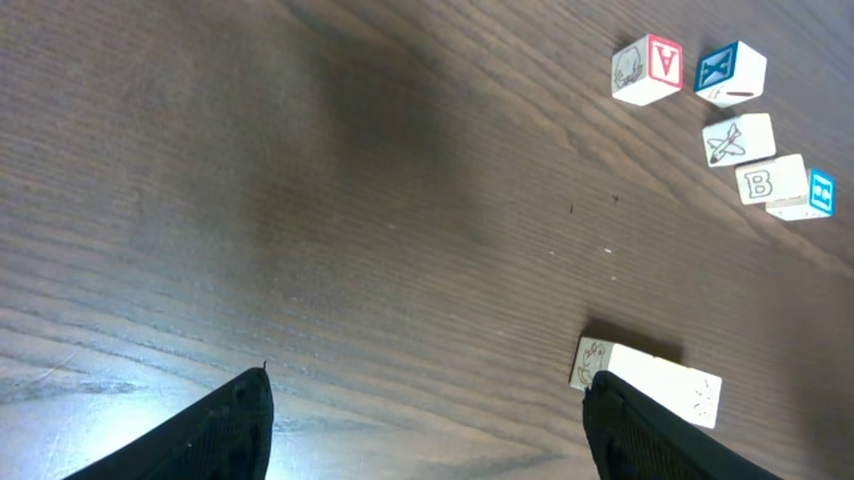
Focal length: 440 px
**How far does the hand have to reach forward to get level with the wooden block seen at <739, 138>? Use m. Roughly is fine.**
Approx. 0.23 metres.

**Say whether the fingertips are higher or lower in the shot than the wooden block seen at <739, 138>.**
In the shot, the fingertips appear lower than the wooden block seen at <739, 138>.

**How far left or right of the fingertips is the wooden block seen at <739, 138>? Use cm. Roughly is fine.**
Around 22 centimetres to the right.

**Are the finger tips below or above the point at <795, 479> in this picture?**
The finger tips appear above the point at <795, 479> in the picture.

